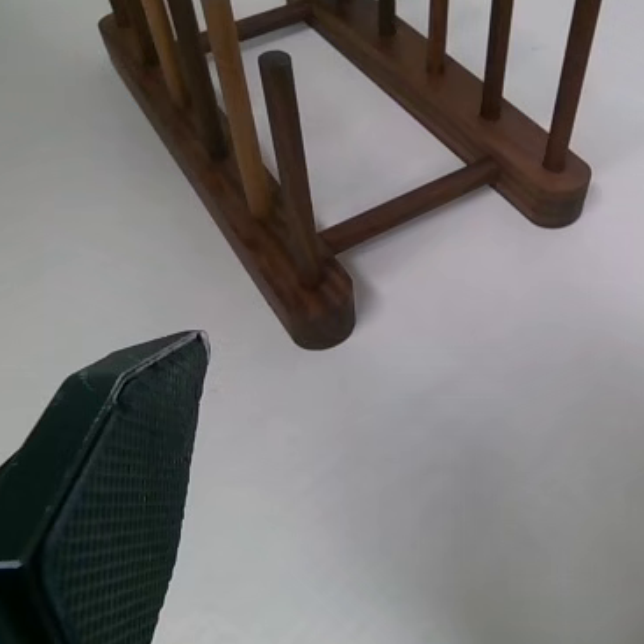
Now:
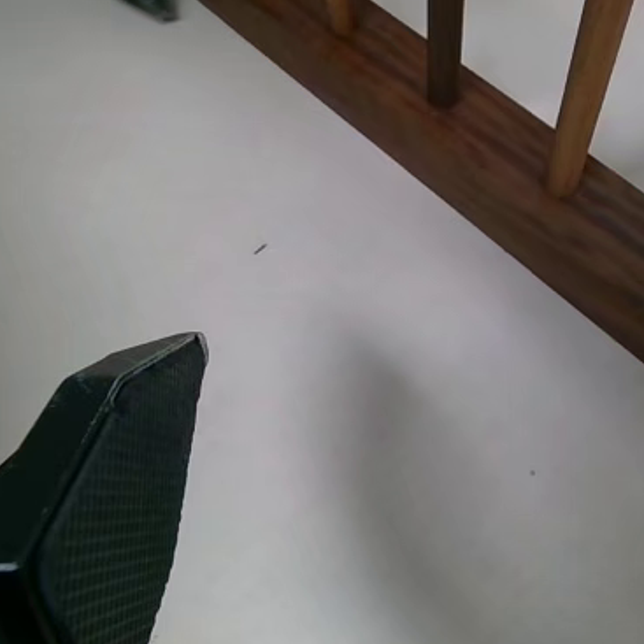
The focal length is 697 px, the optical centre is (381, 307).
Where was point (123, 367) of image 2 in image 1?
on the gripper
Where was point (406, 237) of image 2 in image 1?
hidden
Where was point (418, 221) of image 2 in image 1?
hidden
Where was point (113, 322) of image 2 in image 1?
out of view
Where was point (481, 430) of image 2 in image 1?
out of view
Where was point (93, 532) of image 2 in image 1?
on the gripper
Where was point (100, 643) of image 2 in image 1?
on the gripper
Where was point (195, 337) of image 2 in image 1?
on the gripper
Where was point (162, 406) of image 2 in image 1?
on the gripper
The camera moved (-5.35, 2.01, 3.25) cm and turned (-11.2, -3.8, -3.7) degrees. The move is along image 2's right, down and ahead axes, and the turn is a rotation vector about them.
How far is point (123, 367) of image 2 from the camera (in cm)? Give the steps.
In image 1: it moves with the camera, so can't triangulate
Depth by eye ≈ 7.9 cm
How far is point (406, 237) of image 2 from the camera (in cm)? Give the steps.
In image 1: hidden, so can't triangulate
Depth by eye ≈ 17.5 cm
